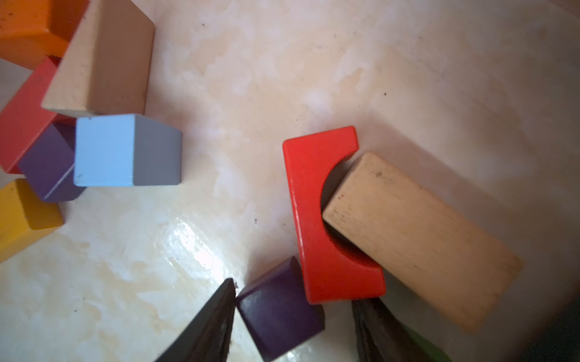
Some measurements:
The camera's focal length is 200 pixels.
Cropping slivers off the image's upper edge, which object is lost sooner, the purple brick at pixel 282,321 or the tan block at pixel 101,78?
the tan block

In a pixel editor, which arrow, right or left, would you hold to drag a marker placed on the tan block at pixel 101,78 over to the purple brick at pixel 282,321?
right

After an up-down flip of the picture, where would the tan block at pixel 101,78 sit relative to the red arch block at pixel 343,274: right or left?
left

